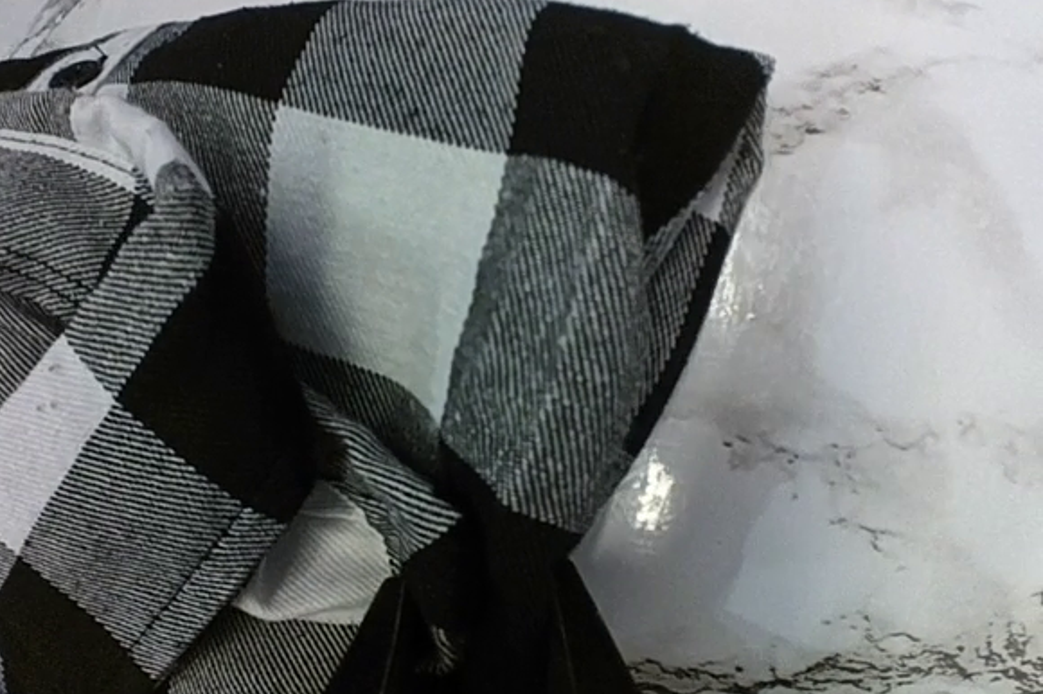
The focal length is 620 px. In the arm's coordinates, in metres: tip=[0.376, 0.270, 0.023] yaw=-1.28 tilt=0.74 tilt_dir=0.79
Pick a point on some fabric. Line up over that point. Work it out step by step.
Fabric: at (306, 320)
Spot straight below the gripper: (459, 602)
Error right in the picture ≈ -0.019 m
Error up in the picture ≈ 0.047 m
Picture right, in the arm's axes = (cos(yaw), sin(yaw)) = (cos(-1.28), sin(-1.28)) = (0.287, -0.958)
Picture up, in the arm's axes = (-sin(yaw), cos(yaw)) = (0.958, 0.287)
Move = error right × picture right + error up × picture up = -0.019 × (0.287, -0.958) + 0.047 × (0.958, 0.287) = (0.040, 0.032) m
Goal = tip + move = (0.376, 0.270) + (0.040, 0.032) = (0.416, 0.302) m
Length of the move = √(0.040² + 0.032²) = 0.051 m
Lined up before moving (within 0.02 m)? 0.051 ≥ 0.02, so no
